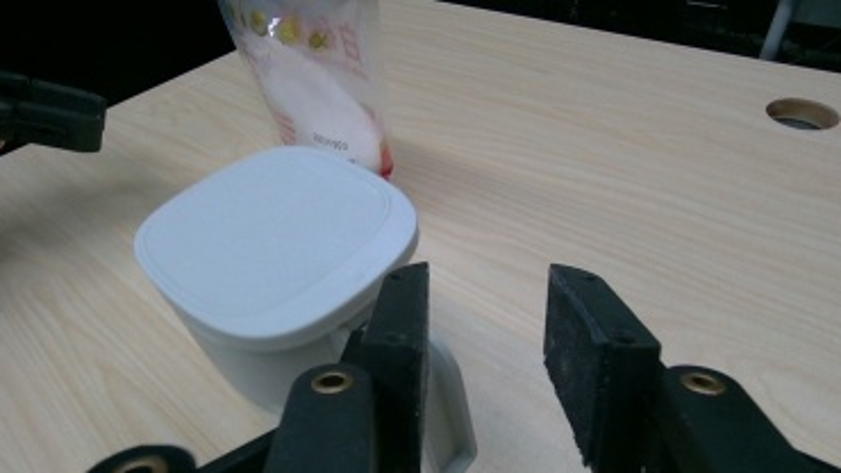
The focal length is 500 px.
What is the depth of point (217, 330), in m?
0.129
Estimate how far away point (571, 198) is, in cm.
33.0
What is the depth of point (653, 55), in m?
0.466
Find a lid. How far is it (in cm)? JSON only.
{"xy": [269, 249], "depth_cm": 14.8}
